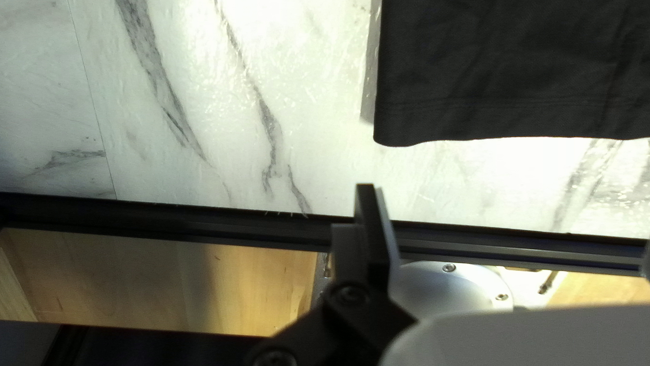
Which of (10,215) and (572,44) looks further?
(10,215)

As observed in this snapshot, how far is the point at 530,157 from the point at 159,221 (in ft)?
0.776

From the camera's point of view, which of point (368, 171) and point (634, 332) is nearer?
point (634, 332)

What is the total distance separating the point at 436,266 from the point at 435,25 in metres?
0.184

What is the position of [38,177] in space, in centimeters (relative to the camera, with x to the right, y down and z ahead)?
(-18.2, -0.4, 30.7)

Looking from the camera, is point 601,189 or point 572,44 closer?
point 572,44

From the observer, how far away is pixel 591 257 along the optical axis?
337mm

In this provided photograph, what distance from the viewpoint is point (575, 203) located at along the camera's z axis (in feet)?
1.049

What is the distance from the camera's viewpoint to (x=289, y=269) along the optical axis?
374 mm

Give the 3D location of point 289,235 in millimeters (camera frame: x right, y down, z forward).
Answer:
(-24, 35, 323)

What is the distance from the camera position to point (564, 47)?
0.810 ft

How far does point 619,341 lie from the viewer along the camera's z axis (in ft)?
0.251

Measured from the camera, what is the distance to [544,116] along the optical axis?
10.65 inches

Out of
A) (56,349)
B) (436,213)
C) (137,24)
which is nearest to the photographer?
(137,24)

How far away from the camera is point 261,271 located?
1.234 feet

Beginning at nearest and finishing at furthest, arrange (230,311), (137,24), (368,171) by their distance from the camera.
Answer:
(137,24) → (368,171) → (230,311)

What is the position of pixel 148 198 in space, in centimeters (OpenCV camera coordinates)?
(-11.6, 1.0, 31.8)

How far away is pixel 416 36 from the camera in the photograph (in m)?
0.241

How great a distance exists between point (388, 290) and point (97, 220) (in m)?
0.261

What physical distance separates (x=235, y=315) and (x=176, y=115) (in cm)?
20.2

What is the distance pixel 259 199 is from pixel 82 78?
0.406ft

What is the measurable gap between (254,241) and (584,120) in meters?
0.210

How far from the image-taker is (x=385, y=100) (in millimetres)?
260
